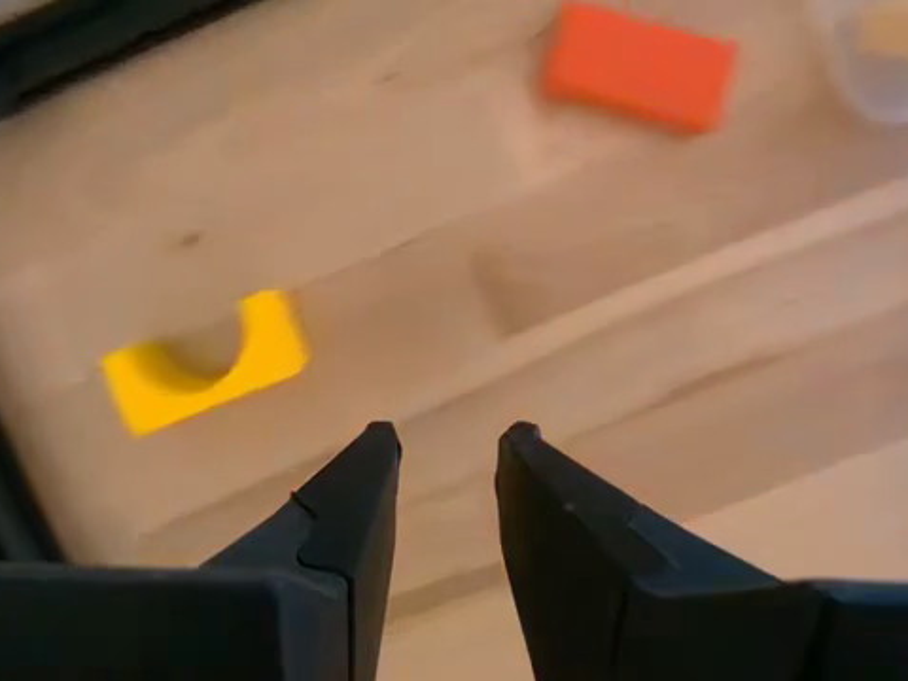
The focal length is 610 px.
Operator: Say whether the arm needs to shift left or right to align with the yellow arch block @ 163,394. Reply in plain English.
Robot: Horizontally, the yellow arch block @ 163,394 is offset from the gripper to the left.
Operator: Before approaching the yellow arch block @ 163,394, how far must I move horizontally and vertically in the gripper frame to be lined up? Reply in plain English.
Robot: To line the gripper up with the yellow arch block @ 163,394 in its own frame, it should move 8.3cm left and 2.8cm down.
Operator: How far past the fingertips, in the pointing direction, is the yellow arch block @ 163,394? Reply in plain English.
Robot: Along the tool axis, the yellow arch block @ 163,394 sits beyond the tool tip by 8.7cm.
